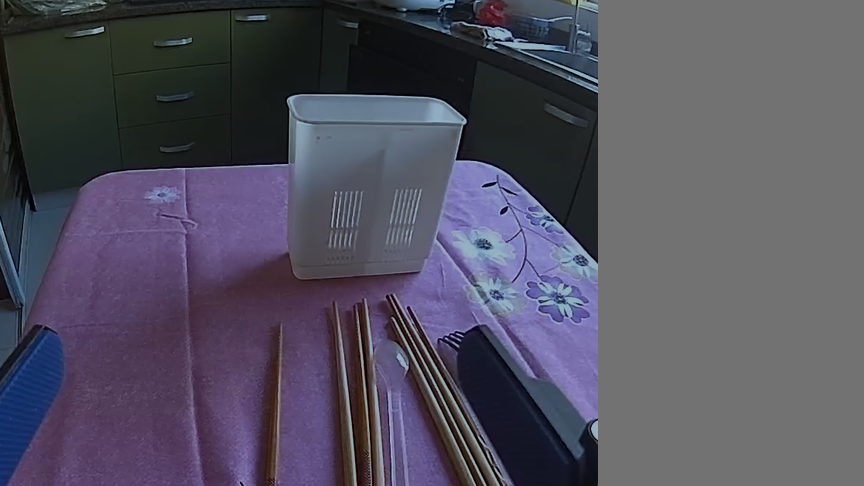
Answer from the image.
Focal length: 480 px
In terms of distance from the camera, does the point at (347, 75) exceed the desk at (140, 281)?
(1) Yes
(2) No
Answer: (1) Yes
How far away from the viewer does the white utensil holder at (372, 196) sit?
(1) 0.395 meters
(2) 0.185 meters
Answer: (1) 0.395 meters
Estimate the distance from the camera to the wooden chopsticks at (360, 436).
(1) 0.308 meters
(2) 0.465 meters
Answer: (1) 0.308 meters
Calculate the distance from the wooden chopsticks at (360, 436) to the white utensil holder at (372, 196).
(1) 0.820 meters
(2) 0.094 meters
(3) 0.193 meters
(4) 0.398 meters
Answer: (3) 0.193 meters
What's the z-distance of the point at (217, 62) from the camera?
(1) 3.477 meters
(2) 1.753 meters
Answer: (2) 1.753 meters
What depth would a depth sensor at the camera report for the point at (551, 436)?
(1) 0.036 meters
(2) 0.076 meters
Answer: (2) 0.076 meters
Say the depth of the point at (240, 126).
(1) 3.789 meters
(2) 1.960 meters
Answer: (2) 1.960 meters
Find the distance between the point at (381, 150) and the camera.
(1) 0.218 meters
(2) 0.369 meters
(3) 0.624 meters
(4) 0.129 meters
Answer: (2) 0.369 meters
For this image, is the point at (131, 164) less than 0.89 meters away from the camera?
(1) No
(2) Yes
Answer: (1) No
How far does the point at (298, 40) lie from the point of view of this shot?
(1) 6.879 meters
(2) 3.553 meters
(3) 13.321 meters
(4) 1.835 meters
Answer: (4) 1.835 meters
